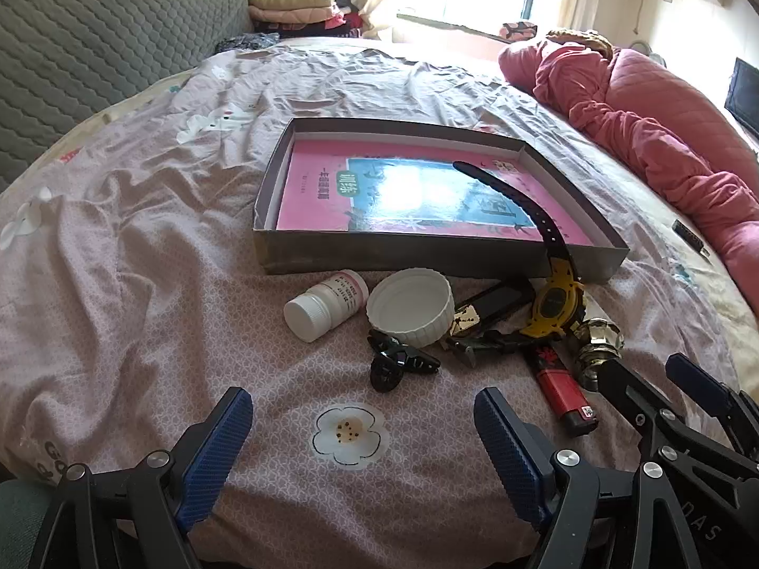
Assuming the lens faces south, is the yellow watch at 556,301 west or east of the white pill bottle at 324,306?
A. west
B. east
A
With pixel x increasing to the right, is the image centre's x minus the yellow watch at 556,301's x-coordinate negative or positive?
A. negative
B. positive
A
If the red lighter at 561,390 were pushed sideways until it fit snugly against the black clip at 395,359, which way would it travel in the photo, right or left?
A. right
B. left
B
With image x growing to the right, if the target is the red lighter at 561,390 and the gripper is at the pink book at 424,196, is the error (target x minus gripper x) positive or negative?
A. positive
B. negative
A
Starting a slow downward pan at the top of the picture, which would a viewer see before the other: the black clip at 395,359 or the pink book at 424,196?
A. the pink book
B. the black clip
A
